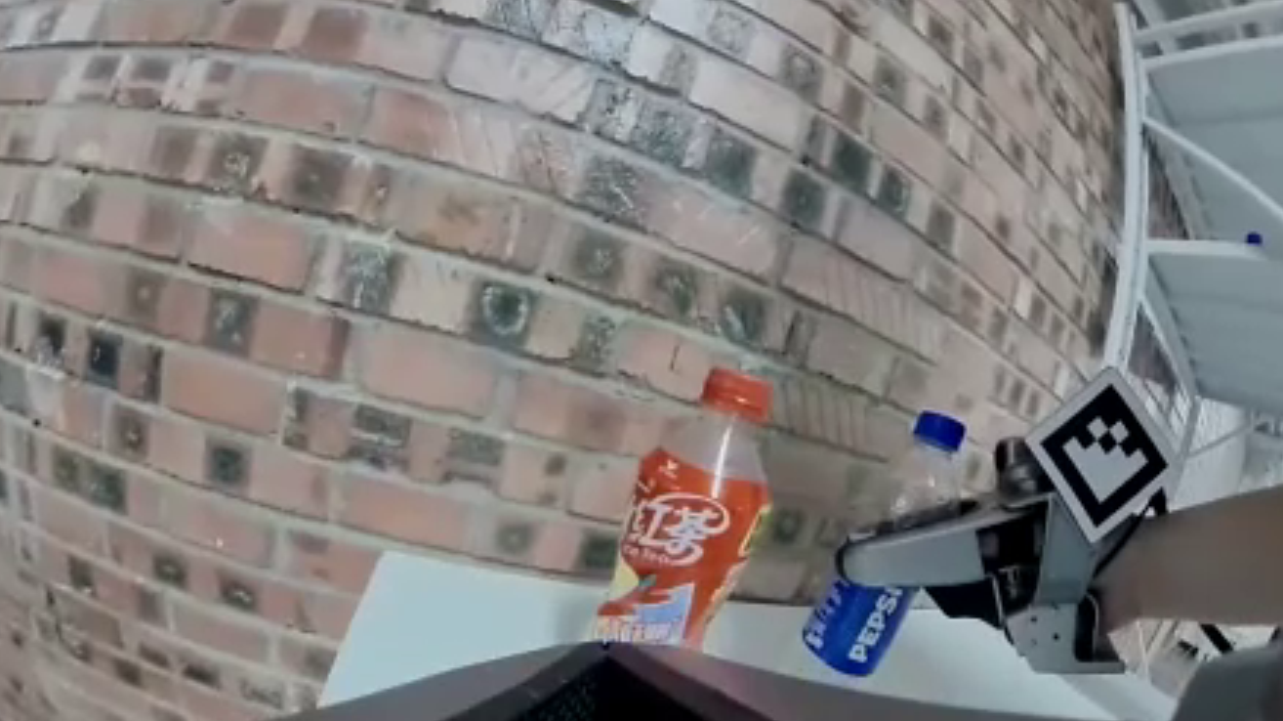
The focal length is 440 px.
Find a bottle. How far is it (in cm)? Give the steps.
Position in the image: (698, 511)
Edge pixels: (634, 496), (761, 532)
Span in the image = sqrt((761 - 634)^2 + (532 - 496)^2) = 132 px
True span ≈ 5.9 cm
Depth = focal length * true span / span in the image = 440 * 5.9 / 132 = 19.7 cm
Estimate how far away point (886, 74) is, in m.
0.354
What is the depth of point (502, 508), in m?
0.366
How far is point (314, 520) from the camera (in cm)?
33.3
